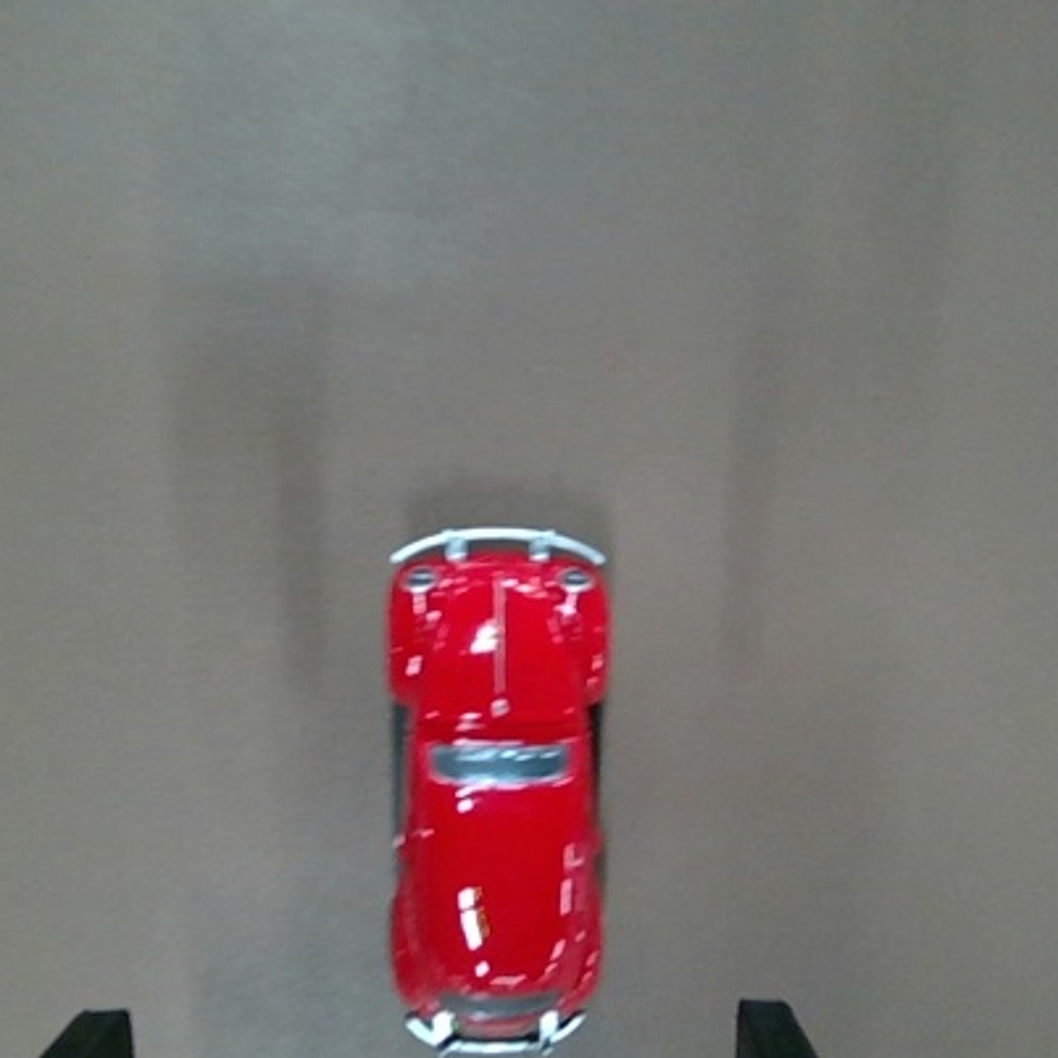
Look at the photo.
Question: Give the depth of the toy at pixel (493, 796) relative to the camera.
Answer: about 7.7 in

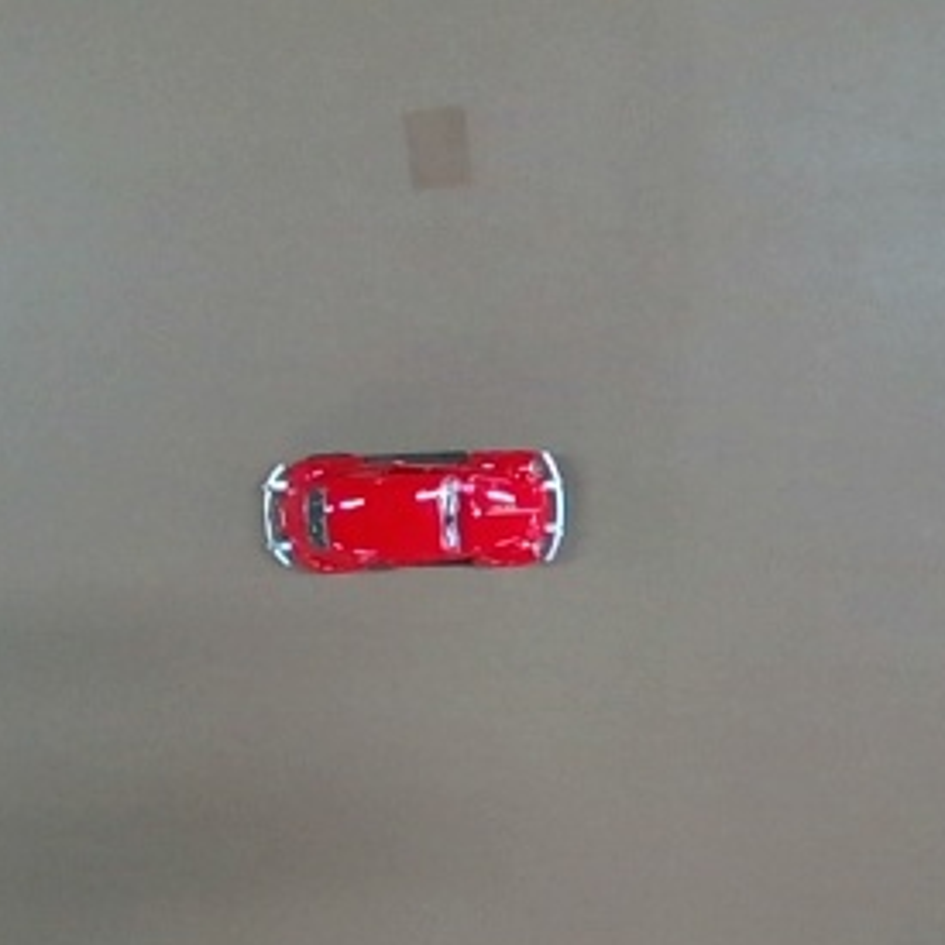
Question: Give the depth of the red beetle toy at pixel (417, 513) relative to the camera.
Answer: about 20.0 in

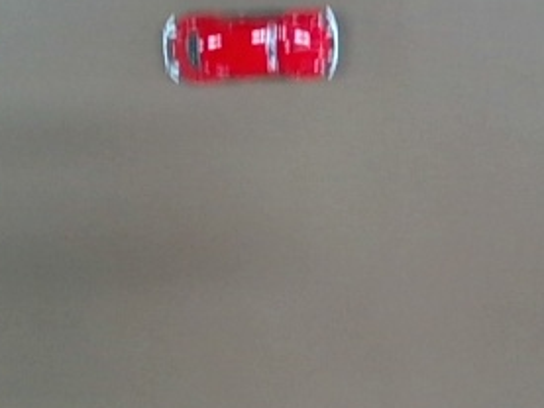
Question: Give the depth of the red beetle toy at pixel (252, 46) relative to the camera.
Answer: about 19.9 in

